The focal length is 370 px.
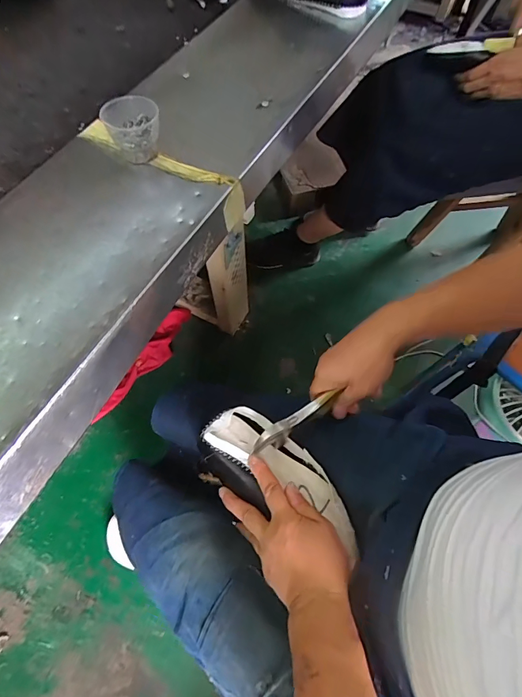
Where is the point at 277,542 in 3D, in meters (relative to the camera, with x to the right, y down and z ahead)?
(0.017, 0.192, 0.369)

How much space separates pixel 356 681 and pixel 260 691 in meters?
0.107

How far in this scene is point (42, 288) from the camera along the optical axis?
1.255 feet

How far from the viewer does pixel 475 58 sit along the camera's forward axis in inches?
28.14

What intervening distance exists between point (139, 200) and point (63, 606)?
35.99 inches

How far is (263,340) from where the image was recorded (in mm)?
1129

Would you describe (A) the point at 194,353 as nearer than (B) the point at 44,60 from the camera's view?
No

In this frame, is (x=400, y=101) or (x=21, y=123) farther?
(x=400, y=101)

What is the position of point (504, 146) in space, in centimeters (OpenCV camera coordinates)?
(49.5, -40.9, 75.7)

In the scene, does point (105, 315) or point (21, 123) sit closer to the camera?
point (105, 315)

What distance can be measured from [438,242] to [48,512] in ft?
4.607

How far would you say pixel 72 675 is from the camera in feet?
2.586

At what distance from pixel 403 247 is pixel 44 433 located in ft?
4.186

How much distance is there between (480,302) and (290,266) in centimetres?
88.3

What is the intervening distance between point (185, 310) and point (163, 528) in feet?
2.393

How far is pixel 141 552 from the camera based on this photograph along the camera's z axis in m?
0.450

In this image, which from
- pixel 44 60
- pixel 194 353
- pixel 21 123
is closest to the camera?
pixel 21 123

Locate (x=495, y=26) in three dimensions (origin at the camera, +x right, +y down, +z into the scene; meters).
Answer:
(1.106, -1.513, 1.754)

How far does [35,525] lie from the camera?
0.917 m

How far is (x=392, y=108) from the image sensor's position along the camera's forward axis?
31.70 inches

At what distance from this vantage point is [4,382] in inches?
13.44

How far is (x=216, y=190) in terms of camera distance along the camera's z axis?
0.433 metres

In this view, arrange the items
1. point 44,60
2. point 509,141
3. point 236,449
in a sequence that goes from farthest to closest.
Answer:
point 509,141 → point 44,60 → point 236,449
